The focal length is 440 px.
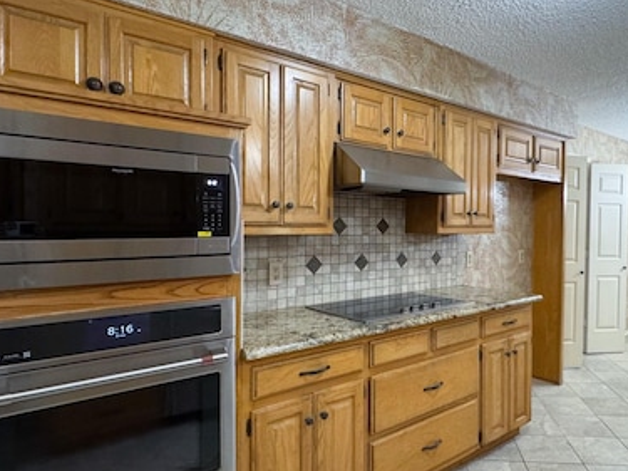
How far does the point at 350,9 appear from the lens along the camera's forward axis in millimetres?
2204

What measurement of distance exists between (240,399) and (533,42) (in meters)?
2.48

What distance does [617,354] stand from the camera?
174 inches

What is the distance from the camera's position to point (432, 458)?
2.29 meters

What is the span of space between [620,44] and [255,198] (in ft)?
7.70

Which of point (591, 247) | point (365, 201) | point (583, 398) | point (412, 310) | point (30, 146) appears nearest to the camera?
point (30, 146)

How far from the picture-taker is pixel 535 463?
2.47 meters

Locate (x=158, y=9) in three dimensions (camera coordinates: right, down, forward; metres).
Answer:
(-0.55, -0.84, 1.75)

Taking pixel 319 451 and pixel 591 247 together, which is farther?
pixel 591 247

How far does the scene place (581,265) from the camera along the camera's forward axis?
14.0 feet

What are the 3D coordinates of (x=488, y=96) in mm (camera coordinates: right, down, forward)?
(1214, -961, 2816)

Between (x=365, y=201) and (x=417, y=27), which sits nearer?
(x=417, y=27)

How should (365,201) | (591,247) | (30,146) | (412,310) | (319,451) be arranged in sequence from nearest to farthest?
(30,146) → (319,451) → (412,310) → (365,201) → (591,247)

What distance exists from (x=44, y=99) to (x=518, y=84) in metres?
2.88

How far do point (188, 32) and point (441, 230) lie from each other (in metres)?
1.76

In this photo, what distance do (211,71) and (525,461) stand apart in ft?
9.03

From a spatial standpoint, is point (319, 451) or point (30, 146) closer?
point (30, 146)

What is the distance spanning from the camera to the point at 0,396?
1.34 metres

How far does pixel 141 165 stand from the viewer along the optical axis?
4.93 feet

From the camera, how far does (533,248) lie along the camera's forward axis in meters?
3.93

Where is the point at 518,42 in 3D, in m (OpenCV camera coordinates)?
(1.24, -1.16, 2.42)

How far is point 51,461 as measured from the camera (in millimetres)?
1438

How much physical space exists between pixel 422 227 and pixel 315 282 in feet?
2.64
